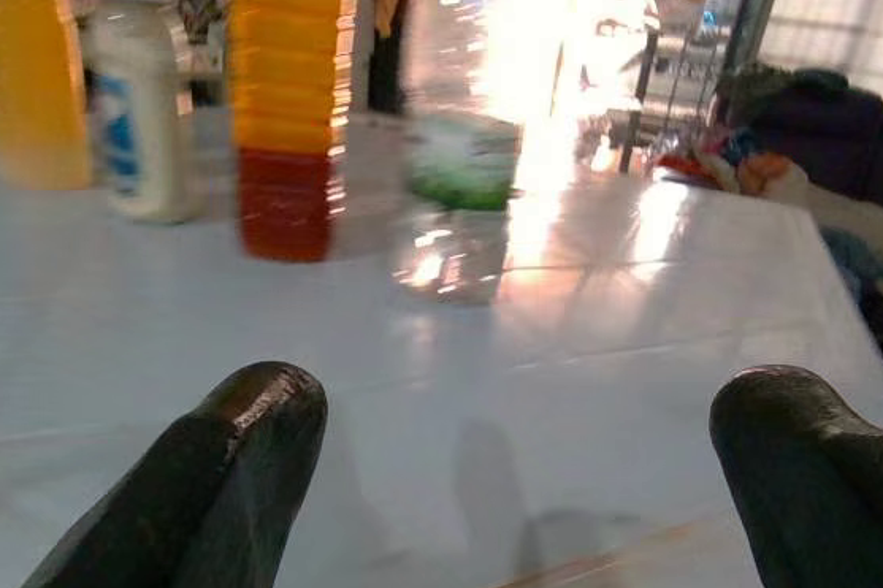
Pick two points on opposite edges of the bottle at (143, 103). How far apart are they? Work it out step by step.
Actual size ~ 4.8 cm
Edges: (100, 108), (190, 99)
Size in the image = sqrt((190 - 100)**2 + (108 - 99)**2) = 90 px
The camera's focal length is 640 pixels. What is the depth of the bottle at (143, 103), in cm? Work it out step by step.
Distance = focal length * actual size / size in the image = 640 * 4.8 / 90 = 34.1 cm
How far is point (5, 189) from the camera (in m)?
0.397
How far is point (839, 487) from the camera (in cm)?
7.2
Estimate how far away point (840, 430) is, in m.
0.078
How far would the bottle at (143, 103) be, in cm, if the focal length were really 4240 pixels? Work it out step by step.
Distance = focal length * actual size / size in the image = 4240 * 4.8 / 90 = 226.1 cm
